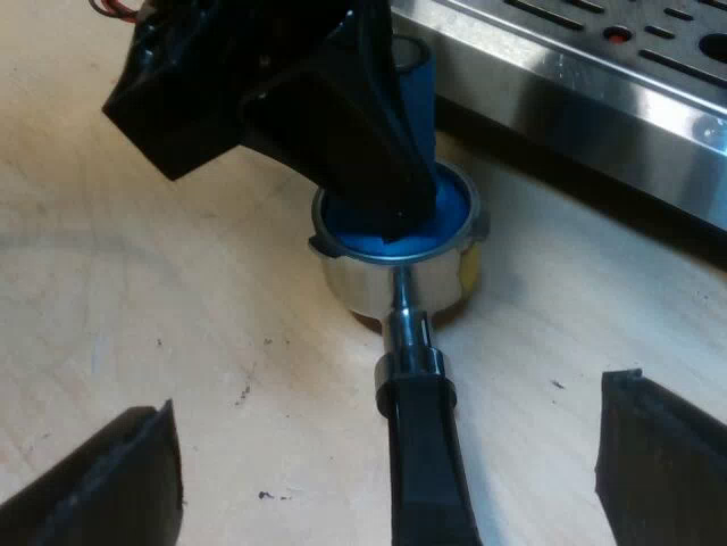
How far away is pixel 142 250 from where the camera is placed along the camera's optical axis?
0.29 metres

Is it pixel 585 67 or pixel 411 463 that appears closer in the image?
pixel 411 463

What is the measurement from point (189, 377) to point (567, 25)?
0.20 metres

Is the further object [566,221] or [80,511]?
[566,221]

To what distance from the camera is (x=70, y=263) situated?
28.5 centimetres

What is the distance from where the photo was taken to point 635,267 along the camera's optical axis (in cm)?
27.0

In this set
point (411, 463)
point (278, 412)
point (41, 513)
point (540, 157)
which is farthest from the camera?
point (540, 157)

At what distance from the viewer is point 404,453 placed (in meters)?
0.19

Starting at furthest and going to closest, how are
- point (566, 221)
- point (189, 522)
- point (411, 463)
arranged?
1. point (566, 221)
2. point (189, 522)
3. point (411, 463)

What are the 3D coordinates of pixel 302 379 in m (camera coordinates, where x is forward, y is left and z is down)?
(0.246, 0.025, 0.033)

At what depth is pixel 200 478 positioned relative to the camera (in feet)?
0.74

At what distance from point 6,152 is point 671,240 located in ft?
0.98

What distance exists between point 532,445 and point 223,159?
18.8 centimetres

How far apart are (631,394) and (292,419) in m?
0.16

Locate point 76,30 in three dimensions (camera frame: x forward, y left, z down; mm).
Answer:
(393, 167, -143)

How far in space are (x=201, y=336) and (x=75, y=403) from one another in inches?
1.90

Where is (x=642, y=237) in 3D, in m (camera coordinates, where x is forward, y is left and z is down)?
(0.279, -0.107, -0.019)

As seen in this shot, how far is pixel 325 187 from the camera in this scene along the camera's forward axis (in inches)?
8.57

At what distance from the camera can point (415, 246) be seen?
0.23 meters

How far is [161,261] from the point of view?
0.931 ft

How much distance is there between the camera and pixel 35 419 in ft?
0.79

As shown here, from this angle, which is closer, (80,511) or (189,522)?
(80,511)
